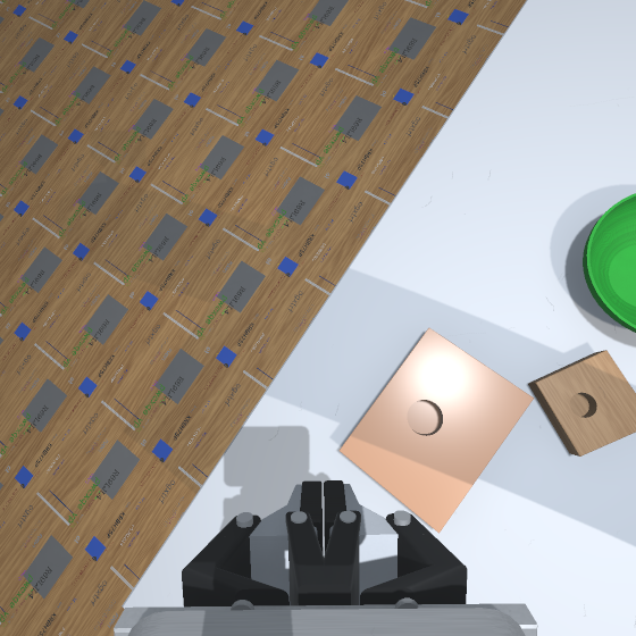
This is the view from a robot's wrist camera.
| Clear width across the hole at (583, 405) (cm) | 2.1 |
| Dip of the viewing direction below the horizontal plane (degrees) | 75 |
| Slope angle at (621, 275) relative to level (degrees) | 0 |
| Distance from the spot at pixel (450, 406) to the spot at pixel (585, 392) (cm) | 11.6 |
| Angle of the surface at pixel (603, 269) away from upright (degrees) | 61 |
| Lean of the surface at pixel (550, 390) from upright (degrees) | 89 |
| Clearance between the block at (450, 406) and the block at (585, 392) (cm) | 0.9 |
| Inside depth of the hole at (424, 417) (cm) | 1.9 |
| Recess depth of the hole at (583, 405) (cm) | 1.4 |
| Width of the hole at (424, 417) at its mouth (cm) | 3.2 |
